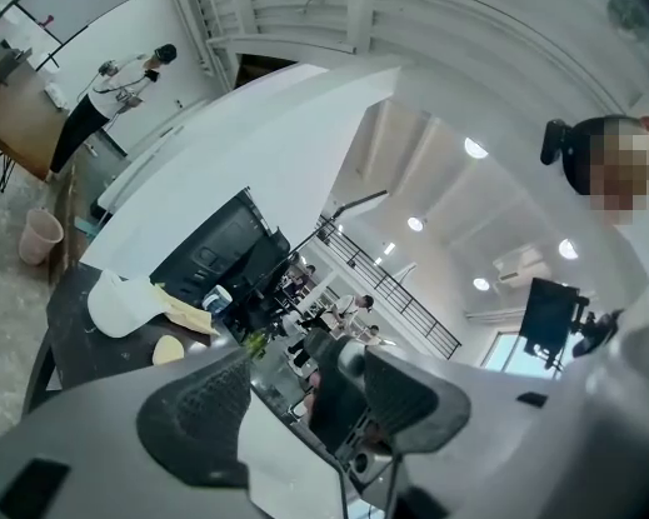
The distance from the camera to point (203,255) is 119.1cm.
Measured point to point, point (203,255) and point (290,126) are 102.3cm apart.
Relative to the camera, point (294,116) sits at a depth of 79.0cm.
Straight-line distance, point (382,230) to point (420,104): 685.1cm.
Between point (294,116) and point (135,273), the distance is 110.0cm.
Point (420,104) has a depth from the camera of 115.4cm.
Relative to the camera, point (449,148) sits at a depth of 442.9cm.
